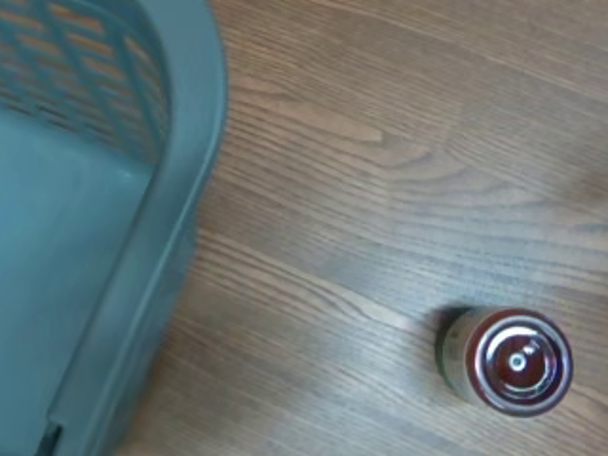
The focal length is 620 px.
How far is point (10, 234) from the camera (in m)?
0.446
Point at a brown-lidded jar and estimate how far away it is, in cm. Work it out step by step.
Position in the image: (502, 346)
Edges: (505, 308), (505, 413)
Size in the image = 413 − 308 = 105 px
Real size ≈ 6.1 cm
Distance = focal length × real size ÷ size in the image = 620 × 6.1 ÷ 105 = 36.0 cm
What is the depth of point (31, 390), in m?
0.426
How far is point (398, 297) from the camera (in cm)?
45.7
